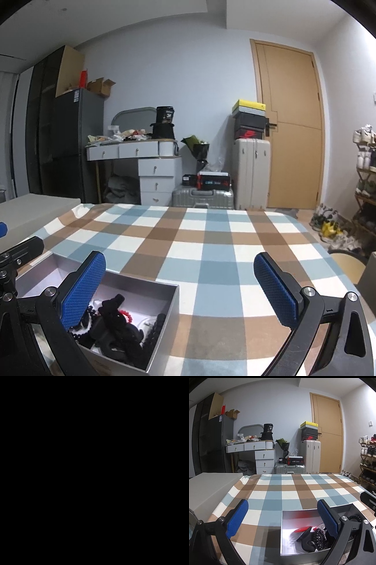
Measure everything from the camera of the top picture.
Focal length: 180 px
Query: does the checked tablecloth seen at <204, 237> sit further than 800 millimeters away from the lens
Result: no
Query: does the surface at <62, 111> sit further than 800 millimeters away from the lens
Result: yes
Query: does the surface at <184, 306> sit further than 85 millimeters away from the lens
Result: yes
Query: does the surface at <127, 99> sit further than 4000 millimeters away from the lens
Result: no
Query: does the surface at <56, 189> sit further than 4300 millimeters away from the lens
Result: no
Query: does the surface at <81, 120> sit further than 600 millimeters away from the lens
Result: yes
